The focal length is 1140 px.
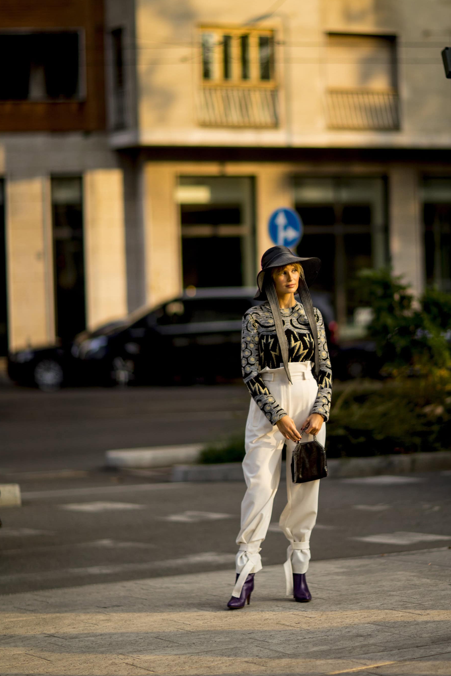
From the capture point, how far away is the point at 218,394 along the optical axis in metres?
21.2

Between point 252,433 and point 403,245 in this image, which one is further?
point 403,245

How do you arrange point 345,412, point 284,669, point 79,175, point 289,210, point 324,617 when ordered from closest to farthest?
point 284,669, point 324,617, point 345,412, point 289,210, point 79,175

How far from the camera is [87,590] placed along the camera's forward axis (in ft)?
21.4

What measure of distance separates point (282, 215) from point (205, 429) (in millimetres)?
3408

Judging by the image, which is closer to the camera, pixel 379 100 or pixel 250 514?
pixel 250 514

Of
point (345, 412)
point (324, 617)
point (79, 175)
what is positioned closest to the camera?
point (324, 617)

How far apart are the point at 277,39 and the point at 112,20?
13.7 feet

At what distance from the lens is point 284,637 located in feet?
16.7

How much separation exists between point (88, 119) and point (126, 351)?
7.80 m

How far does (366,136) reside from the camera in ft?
97.4

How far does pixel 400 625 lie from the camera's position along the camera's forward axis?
17.0 ft

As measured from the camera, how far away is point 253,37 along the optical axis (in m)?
28.9

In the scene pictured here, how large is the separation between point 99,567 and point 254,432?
2008mm

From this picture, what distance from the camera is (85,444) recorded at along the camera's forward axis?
1444 cm

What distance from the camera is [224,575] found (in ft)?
22.2

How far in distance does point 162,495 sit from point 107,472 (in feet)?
6.44

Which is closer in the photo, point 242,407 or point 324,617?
point 324,617

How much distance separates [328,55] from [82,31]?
640 centimetres

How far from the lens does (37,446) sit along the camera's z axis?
14.4m

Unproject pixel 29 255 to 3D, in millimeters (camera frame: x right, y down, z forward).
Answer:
(-4873, -2058, 28392)

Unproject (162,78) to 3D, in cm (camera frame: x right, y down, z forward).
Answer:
(-153, -635, 2793)

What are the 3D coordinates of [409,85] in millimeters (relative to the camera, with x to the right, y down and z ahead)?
(4879, -6714, 30321)
